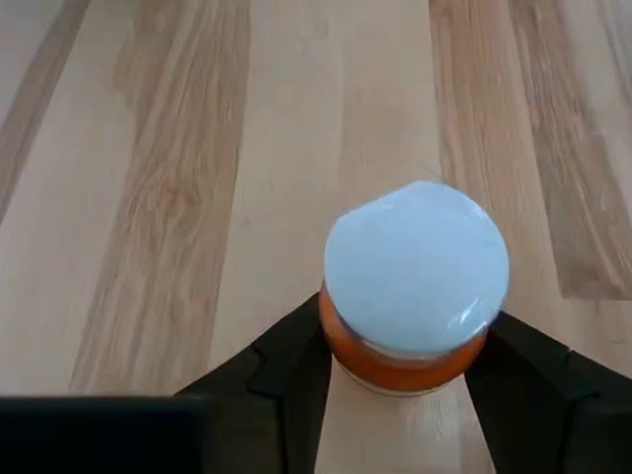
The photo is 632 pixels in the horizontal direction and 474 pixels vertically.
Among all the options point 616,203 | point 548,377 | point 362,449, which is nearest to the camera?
point 548,377

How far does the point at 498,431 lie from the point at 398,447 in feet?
0.228

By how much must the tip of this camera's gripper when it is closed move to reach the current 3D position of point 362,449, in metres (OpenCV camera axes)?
(-0.006, 0.052, 0.033)

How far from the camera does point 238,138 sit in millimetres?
194

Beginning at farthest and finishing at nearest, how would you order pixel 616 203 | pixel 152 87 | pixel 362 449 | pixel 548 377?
pixel 152 87 > pixel 616 203 > pixel 362 449 > pixel 548 377

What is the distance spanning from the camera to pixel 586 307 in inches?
6.04

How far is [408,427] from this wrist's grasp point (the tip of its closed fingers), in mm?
58

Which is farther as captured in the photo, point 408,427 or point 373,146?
point 373,146

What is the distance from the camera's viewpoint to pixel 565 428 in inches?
2.24

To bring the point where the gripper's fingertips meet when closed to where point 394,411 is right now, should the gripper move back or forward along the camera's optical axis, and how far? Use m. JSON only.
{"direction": "forward", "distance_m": 0.037}

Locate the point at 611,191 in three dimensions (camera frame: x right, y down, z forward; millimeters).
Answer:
(128, -20, 172)

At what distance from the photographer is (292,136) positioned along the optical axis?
193 millimetres

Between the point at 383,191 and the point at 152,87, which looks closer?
the point at 383,191

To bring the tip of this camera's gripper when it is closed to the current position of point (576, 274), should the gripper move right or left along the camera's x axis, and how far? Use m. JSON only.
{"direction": "right", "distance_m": 0.081}

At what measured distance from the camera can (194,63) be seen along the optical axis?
213 mm

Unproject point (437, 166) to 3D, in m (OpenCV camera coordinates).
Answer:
(0.053, -0.031, 0.182)

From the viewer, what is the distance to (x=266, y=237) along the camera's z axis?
174mm

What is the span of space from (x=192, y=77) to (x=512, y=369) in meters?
0.194

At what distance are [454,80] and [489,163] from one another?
4.8cm

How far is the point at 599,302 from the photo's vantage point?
0.504 feet

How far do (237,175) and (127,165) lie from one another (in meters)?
0.048

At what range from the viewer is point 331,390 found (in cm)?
14.8

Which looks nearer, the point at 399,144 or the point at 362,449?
the point at 362,449

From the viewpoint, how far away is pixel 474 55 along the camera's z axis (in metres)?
0.207

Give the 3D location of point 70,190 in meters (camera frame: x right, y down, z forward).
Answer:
(-0.102, -0.019, 0.188)

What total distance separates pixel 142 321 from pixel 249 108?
0.338 ft

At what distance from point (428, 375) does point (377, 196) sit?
0.109 m
